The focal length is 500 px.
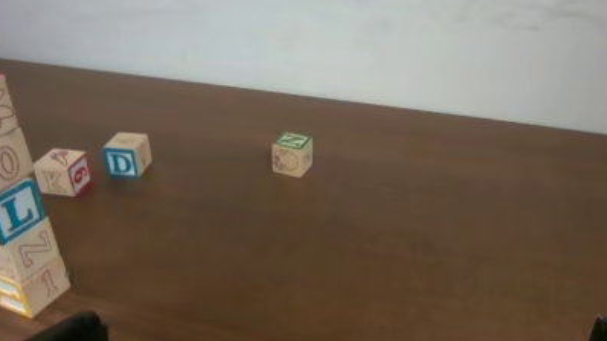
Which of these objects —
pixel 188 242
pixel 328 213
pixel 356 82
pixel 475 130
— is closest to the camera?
pixel 188 242

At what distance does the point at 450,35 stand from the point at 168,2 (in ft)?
1.161

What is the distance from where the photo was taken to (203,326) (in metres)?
0.320

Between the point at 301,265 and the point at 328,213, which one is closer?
the point at 301,265

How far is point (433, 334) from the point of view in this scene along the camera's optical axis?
1.025 ft

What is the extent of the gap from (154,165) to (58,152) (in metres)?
0.083

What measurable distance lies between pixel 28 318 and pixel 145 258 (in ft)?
0.265

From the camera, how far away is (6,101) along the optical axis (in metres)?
0.275

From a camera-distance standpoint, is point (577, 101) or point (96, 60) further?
point (96, 60)

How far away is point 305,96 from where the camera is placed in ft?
2.110

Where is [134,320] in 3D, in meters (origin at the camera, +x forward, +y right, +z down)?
(0.325, -0.105, 0.095)

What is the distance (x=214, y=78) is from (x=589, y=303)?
514 mm

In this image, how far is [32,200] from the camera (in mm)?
305

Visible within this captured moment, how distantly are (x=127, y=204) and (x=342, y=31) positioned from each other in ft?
1.052

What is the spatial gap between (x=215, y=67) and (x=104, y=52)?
0.534 ft

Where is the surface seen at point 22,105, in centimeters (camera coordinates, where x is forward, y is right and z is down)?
(60.3, -32.7, -7.6)

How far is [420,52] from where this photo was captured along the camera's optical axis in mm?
579

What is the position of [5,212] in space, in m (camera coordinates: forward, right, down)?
(0.290, -0.165, 0.023)

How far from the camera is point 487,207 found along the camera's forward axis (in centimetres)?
43.1

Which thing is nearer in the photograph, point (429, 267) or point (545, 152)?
point (429, 267)

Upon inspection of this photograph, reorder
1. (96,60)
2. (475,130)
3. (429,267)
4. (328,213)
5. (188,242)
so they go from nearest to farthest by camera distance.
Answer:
(429,267) < (188,242) < (328,213) < (475,130) < (96,60)

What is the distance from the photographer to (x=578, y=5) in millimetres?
505

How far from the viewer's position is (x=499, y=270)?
36.2 cm
